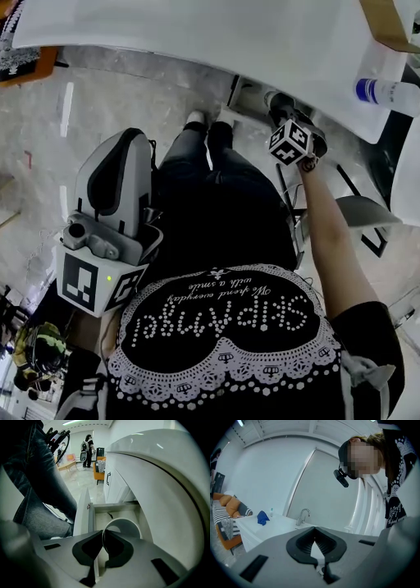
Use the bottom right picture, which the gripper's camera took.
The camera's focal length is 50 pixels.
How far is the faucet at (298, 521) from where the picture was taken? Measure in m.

About 0.614 m.

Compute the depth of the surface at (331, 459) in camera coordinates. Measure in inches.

I'd say 40.0 in.

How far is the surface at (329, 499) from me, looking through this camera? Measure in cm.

Approximately 96.5 cm.

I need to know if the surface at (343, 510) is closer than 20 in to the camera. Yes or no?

No.

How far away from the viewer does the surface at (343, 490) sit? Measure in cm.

The surface at (343, 490) sits about 103.9 cm away.

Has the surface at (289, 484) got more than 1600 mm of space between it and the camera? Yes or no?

No.

